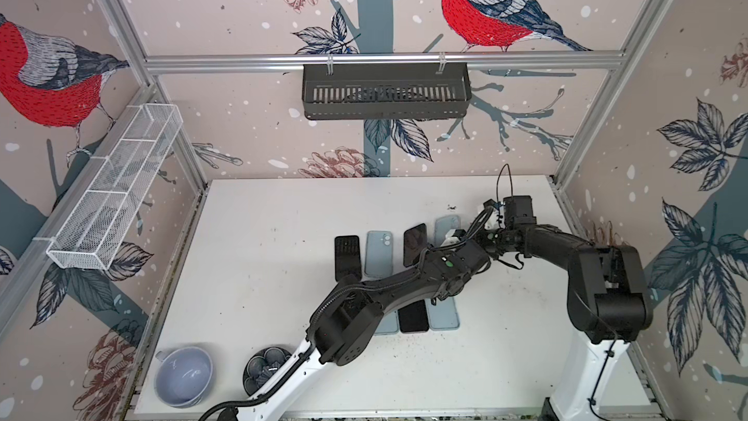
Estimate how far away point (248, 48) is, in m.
0.965
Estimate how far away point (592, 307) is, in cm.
54.0
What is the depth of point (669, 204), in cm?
82.0
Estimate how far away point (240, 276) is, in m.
1.020
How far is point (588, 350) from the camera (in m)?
0.571
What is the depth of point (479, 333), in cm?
91.0
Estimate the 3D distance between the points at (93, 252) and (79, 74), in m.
0.405
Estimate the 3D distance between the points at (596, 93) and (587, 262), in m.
0.708
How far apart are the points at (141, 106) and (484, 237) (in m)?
0.894
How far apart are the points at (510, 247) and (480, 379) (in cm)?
30.2
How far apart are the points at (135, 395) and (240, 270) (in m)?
0.355
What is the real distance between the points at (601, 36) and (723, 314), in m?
0.674
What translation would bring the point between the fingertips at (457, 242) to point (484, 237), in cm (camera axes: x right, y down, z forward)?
4.2, -2.0, -9.9
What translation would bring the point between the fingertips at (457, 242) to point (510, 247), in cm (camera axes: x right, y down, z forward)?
6.6, -0.5, -19.8
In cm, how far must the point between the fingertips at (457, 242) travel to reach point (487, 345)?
27.2
